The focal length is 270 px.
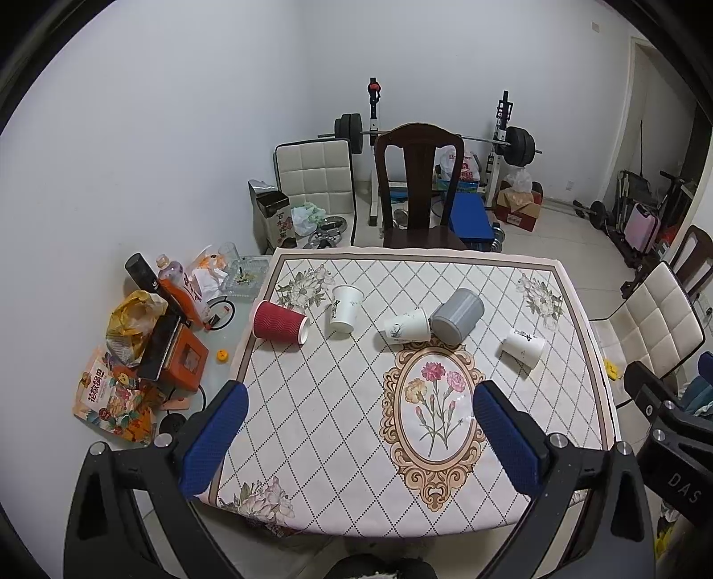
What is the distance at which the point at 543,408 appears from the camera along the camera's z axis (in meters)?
0.450

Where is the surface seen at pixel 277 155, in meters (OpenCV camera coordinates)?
(-0.431, -0.772, 1.257)

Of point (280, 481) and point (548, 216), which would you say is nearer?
point (280, 481)

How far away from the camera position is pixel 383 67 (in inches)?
59.63

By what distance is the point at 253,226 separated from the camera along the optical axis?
1.163 m

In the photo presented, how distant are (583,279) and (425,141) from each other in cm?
164.1

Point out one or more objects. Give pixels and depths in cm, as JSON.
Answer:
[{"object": "grey cup", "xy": [457, 310], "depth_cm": 53.6}, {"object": "table", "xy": [320, 414], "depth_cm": 49.5}, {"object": "red ribbed cup", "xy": [280, 322], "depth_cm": 55.6}, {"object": "white cup", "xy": [344, 303], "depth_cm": 59.0}, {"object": "dark wooden chair", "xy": [419, 187], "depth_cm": 120.5}]

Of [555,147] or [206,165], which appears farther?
[555,147]

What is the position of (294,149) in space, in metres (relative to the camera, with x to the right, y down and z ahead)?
(-0.334, -0.788, 1.244)

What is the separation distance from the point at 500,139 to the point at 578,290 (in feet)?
4.216

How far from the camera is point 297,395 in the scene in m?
0.521

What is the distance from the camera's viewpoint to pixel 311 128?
1818mm

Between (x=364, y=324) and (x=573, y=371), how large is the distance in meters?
0.531

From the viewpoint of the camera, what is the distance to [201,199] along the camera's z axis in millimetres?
760

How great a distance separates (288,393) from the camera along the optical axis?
1.719ft

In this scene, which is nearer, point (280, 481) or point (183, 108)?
point (280, 481)

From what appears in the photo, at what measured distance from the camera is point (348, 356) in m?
0.573

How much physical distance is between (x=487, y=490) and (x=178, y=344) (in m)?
0.675
